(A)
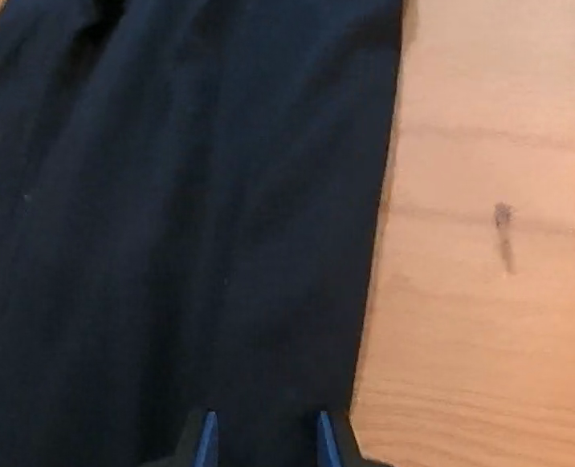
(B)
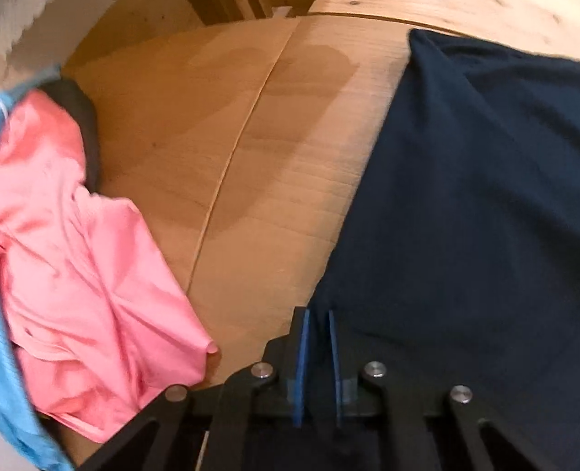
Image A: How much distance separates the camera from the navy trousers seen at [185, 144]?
around 6.8 inches

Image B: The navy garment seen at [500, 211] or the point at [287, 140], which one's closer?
the navy garment seen at [500, 211]

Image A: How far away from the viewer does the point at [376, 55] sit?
around 6.8 inches

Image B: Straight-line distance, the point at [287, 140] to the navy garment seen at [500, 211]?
around 4.5 inches

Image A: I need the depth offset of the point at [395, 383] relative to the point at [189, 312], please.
around -0.8 inches

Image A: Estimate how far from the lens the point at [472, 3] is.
around 7.0 inches

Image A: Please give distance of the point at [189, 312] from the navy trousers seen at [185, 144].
around 2.4 inches

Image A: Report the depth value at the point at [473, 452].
around 4.6 inches

